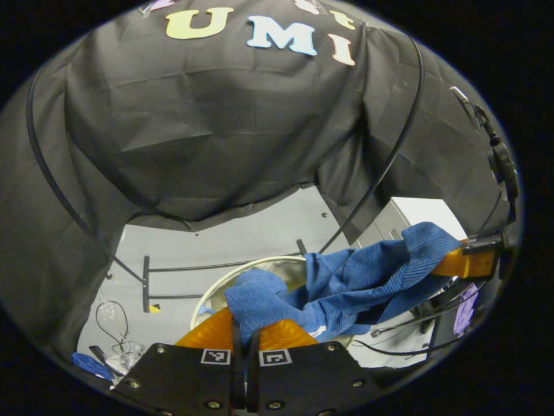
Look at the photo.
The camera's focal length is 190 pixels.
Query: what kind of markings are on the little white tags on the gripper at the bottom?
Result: they have black and white square patterns, like fiducial markers.
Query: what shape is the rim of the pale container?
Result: the rim is round.
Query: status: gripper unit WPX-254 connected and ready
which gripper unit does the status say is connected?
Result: the connected gripper unit is WPX-254.
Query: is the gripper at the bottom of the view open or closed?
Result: looks closed
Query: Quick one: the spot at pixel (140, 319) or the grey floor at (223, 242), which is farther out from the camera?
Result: grey floor at (223, 242)
